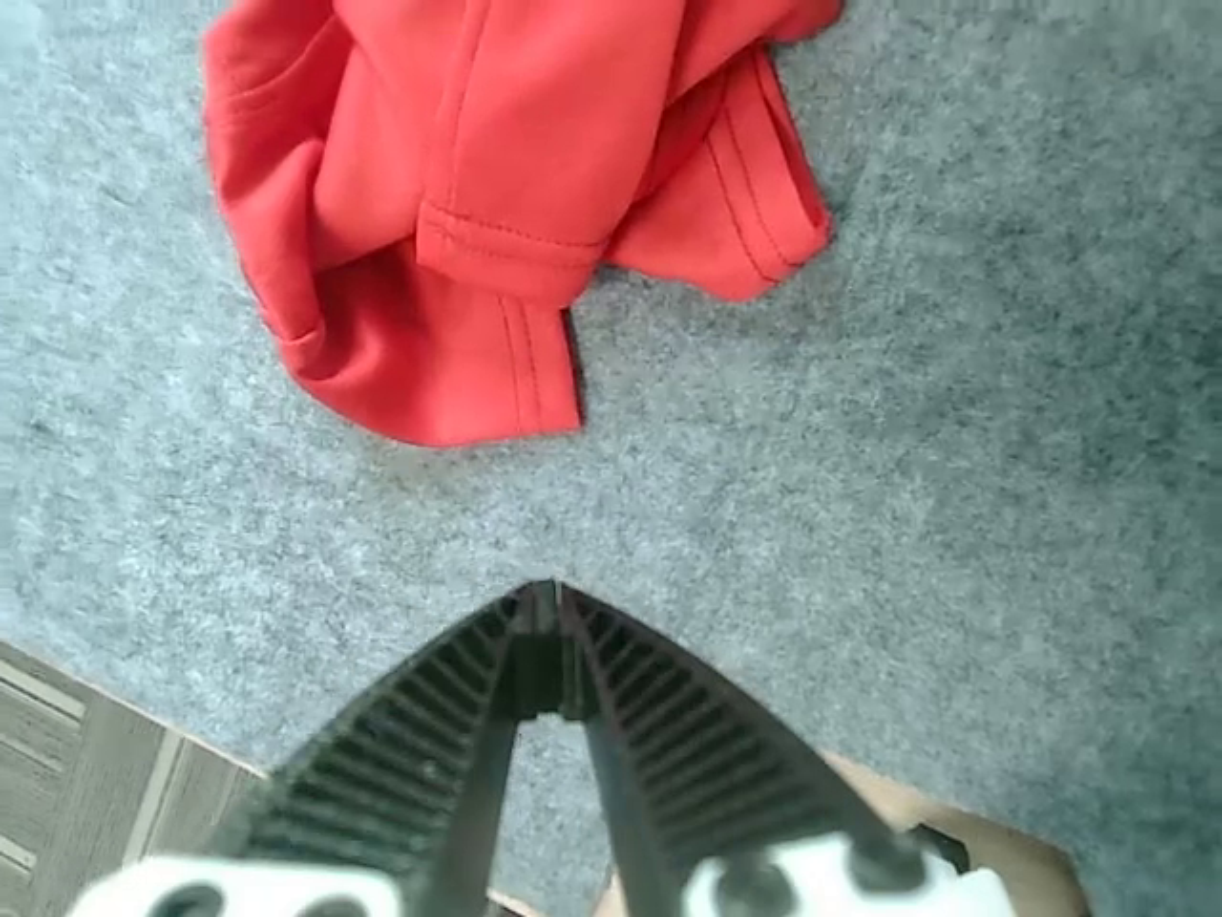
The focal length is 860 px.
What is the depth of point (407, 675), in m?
0.110
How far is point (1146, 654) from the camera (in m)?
0.232
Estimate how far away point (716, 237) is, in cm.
22.4
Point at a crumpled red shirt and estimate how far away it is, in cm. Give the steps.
Pixel: (480, 172)
Edge pixels: (226, 223), (829, 223)
Span in the image = 829 - 226 = 603 px
Actual span ≈ 15.1 cm
Distance = focal length · actual span / span in the image = 860 · 15.1 / 603 = 21.5 cm
